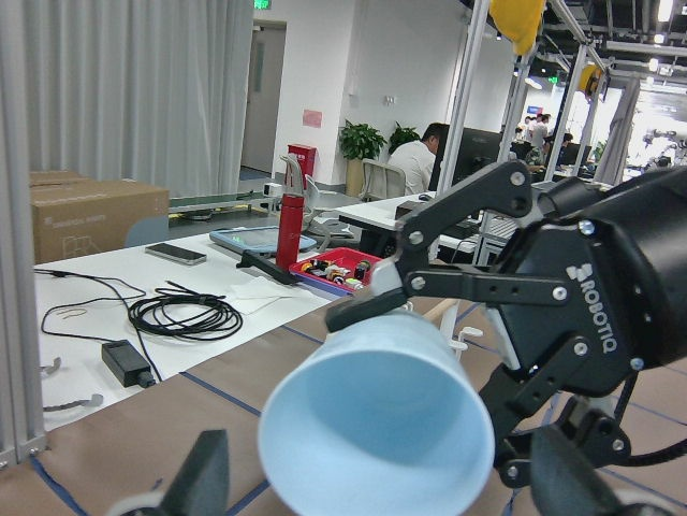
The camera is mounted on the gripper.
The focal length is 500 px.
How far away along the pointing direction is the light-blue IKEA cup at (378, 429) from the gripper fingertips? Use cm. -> 8.0 centimetres
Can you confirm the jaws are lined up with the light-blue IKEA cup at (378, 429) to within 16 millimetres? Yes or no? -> no
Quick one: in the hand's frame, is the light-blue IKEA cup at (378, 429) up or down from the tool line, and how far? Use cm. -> down by 3.4 centimetres
